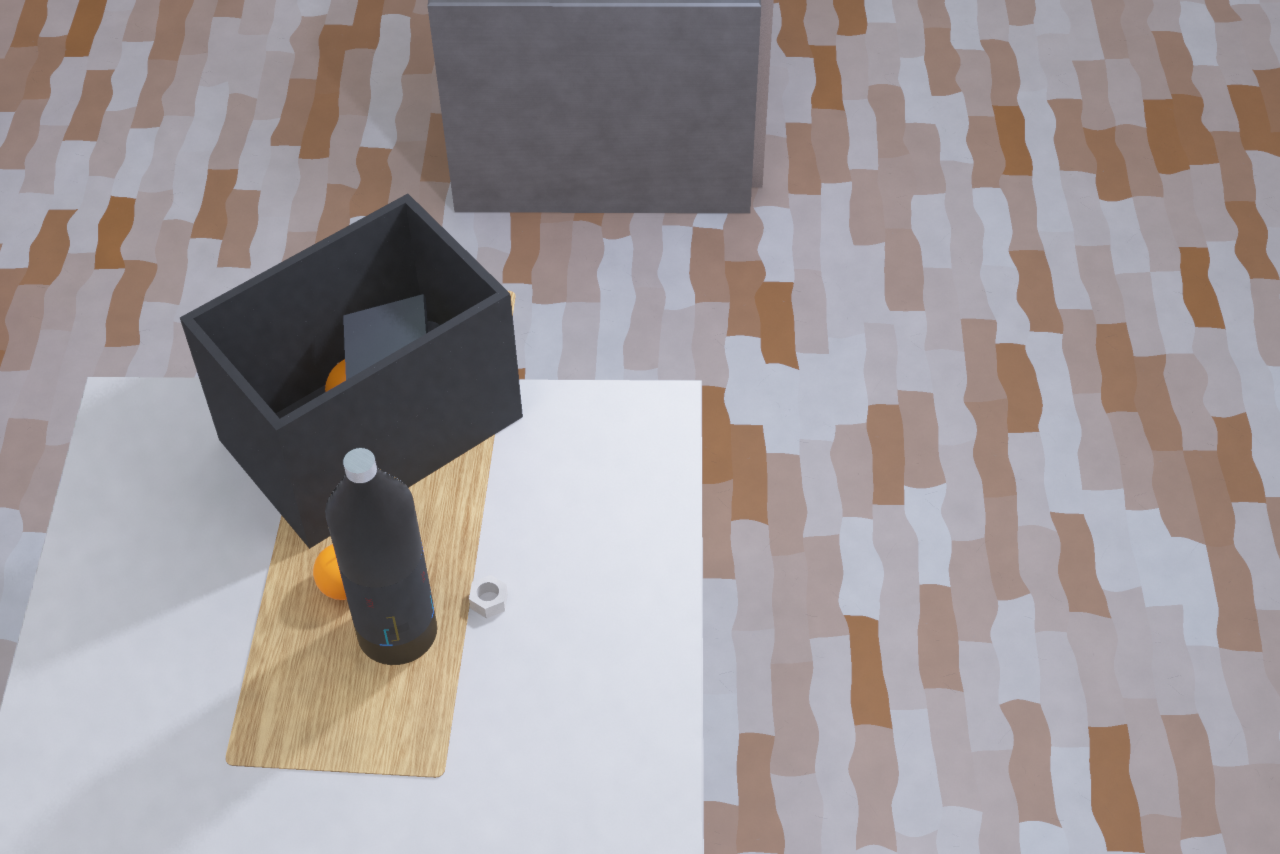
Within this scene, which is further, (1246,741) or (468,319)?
(1246,741)

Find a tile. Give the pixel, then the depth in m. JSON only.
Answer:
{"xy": [382, 332], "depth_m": 2.064}

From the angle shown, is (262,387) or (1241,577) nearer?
(262,387)

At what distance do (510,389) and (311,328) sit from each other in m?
0.242

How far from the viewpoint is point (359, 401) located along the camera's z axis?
6.325 ft

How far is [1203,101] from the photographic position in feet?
11.613

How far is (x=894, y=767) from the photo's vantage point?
8.753 feet

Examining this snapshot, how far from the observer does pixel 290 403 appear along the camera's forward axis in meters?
2.164

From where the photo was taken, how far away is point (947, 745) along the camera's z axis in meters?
2.689

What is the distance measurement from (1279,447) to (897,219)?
2.618ft

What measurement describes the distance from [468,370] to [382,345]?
111 millimetres

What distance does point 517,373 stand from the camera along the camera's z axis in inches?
82.21

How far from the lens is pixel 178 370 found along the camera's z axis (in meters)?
3.150

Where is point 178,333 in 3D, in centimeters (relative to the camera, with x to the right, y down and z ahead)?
(-81.8, -16.6, 320.2)

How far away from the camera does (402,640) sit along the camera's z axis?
1.912 metres

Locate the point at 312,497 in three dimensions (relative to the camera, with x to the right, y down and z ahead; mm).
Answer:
(-360, 77, 1983)

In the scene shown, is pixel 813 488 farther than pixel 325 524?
Yes

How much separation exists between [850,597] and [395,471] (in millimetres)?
1026
